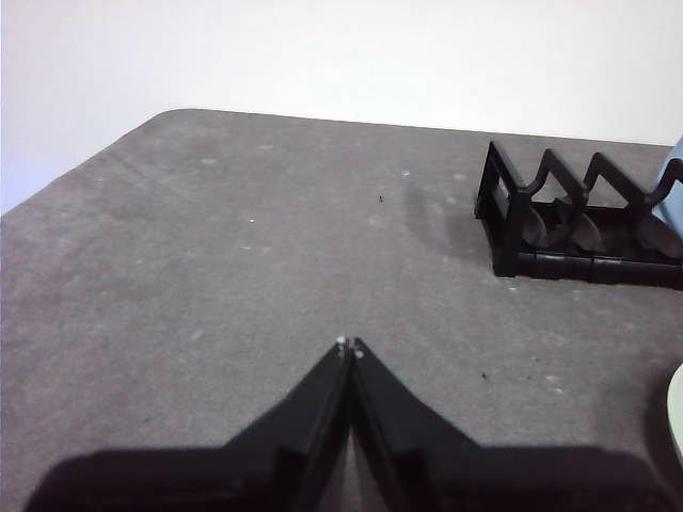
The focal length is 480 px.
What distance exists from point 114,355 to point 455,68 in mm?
607

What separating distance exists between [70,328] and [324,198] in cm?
26.8

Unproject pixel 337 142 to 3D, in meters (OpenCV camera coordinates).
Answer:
(-0.016, -0.158, 0.667)

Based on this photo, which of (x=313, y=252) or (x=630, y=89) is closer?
(x=313, y=252)

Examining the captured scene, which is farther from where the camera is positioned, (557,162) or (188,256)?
(557,162)

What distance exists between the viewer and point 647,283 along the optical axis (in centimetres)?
40.3

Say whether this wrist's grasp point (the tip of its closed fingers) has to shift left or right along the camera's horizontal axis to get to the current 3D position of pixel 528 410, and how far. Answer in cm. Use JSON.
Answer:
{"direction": "right", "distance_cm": 10.4}

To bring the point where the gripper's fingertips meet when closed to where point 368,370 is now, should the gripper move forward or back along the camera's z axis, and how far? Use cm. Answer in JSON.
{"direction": "back", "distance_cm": 2.4}

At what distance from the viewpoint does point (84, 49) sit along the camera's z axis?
28.59 inches

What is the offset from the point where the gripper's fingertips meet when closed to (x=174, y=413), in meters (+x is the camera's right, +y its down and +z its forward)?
(-0.096, 0.059, 0.133)

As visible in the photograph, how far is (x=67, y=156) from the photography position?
0.812 m

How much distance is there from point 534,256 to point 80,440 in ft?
1.105

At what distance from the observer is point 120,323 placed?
1.063 ft

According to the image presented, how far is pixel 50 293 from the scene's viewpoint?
0.347 meters

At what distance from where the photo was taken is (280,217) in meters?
0.468

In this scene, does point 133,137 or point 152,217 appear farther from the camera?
point 133,137

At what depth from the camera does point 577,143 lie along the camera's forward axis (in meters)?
0.720

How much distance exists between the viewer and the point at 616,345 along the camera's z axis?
33.8 cm

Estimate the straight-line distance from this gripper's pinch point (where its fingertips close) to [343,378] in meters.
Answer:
0.026

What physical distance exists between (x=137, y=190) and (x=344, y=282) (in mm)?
259

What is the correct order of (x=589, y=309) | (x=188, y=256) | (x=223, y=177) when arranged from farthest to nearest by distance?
1. (x=223, y=177)
2. (x=188, y=256)
3. (x=589, y=309)

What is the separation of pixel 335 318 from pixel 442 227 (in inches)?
6.95

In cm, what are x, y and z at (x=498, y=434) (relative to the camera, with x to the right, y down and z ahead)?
(8.2, 9.8, 26.8)

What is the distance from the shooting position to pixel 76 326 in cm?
31.9

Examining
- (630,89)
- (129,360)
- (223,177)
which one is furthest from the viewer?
(630,89)

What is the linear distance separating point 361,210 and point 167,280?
0.669 feet

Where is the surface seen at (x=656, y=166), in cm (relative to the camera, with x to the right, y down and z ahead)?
(41.3, -12.1, 65.5)
